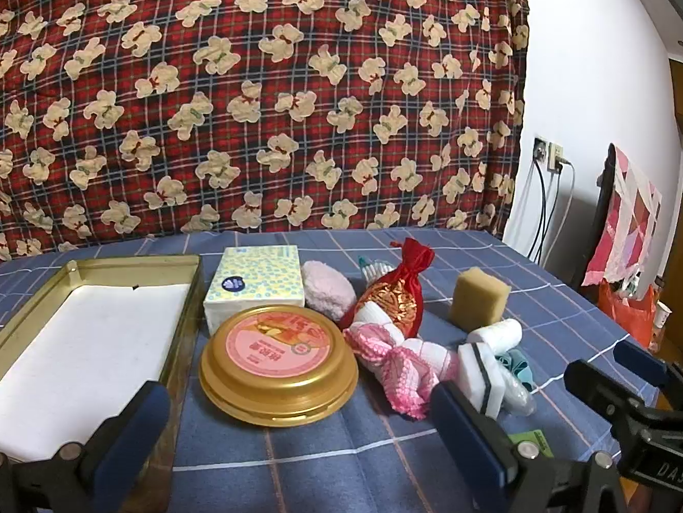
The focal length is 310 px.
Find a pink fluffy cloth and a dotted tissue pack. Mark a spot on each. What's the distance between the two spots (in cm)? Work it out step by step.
Pink fluffy cloth: pixel (330, 289), depth ≈ 31.2 cm
Dotted tissue pack: pixel (256, 284), depth ≈ 29.4 cm
Difference in the image plane ≈ 7.2 cm
Depth difference = 31.2 - 29.4 = 1.8 cm
Distance = sqrt(difference in the image plane^2 + depth difference^2) = sqrt(7.2^2 + 1.8^2) = 7.4 cm
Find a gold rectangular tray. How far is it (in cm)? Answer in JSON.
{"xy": [184, 333], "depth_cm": 24.7}
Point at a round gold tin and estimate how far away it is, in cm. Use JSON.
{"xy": [279, 364], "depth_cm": 20.3}
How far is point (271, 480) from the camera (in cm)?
17.5
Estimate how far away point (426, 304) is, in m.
0.380
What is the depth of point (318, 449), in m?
0.198
